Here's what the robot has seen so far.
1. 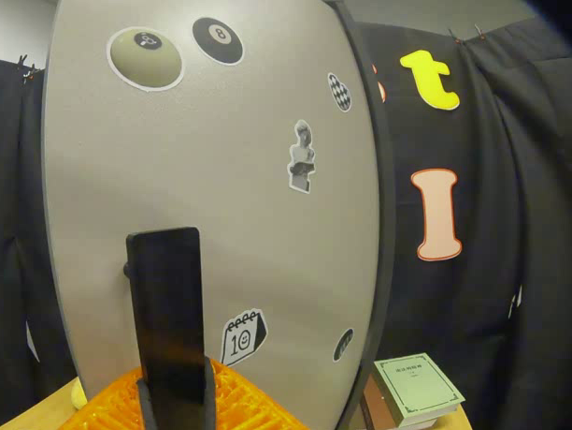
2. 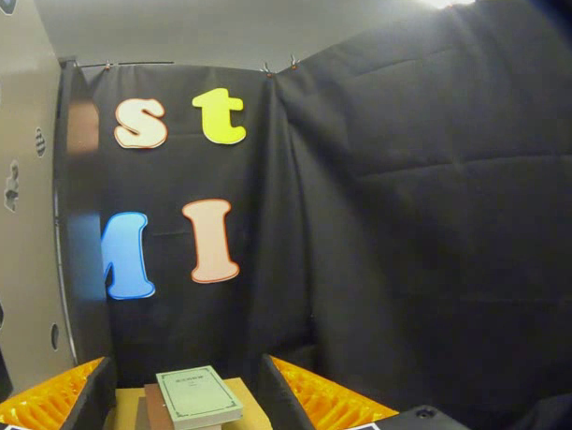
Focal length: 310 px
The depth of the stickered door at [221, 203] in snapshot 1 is 17 cm.
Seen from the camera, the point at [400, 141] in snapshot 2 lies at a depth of 75 cm.
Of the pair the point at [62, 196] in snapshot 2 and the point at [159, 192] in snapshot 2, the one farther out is the point at [159, 192] in snapshot 2.
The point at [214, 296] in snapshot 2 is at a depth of 85 cm.
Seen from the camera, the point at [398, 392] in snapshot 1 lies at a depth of 52 cm.
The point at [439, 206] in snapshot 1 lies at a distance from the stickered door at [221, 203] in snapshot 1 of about 78 cm.
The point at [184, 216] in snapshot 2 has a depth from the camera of 84 cm.
